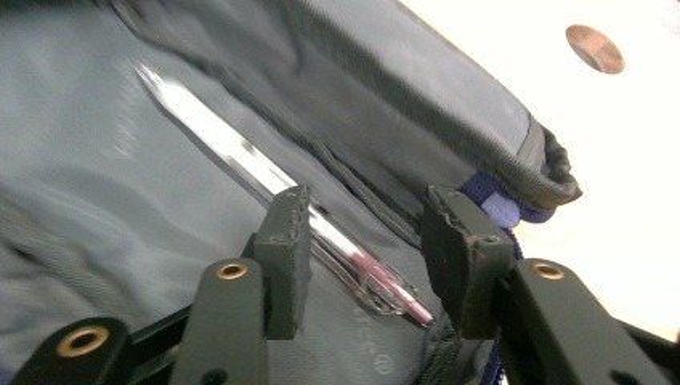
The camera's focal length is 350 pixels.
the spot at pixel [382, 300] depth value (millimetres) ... 128
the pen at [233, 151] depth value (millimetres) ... 139
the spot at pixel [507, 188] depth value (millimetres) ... 117
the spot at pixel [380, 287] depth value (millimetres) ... 130
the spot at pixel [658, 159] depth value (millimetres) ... 214
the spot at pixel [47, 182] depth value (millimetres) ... 112
